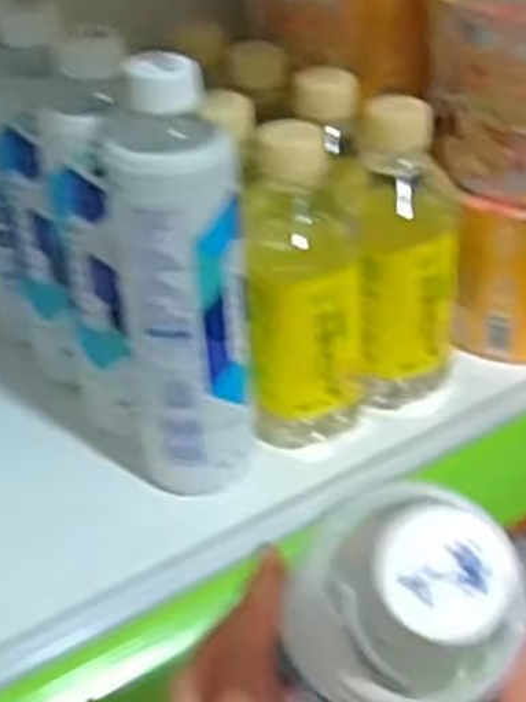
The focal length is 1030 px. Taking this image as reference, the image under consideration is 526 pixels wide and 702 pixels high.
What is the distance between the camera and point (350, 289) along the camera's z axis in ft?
1.735

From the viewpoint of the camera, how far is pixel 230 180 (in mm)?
459

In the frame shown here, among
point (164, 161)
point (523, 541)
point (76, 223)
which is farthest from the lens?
point (523, 541)

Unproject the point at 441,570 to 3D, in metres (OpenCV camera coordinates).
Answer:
(0.038, 0.047, 0.215)

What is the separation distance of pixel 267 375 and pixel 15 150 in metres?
0.170

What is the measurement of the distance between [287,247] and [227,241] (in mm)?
49

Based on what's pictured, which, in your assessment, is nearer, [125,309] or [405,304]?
[125,309]

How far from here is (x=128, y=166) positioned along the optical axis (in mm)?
455

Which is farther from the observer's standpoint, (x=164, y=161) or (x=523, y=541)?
(x=523, y=541)

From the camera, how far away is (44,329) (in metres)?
0.600

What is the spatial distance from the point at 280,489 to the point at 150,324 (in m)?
0.133

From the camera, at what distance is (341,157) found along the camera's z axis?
569mm

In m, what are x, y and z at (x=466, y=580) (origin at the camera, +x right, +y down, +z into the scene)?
(0.043, 0.049, 0.215)

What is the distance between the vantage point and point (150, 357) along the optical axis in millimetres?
495

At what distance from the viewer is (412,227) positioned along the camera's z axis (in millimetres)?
537

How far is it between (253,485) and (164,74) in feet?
0.733

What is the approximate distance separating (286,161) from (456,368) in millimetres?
181

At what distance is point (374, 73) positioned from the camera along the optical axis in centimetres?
62.0

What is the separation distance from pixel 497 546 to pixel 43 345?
0.429 metres

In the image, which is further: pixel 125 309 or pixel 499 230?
pixel 499 230

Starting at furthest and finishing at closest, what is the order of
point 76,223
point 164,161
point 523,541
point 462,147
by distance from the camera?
point 523,541, point 462,147, point 76,223, point 164,161

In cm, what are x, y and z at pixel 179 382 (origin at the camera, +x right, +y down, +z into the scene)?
(-4.0, 1.5, 49.8)

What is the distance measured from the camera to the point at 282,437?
1.906ft
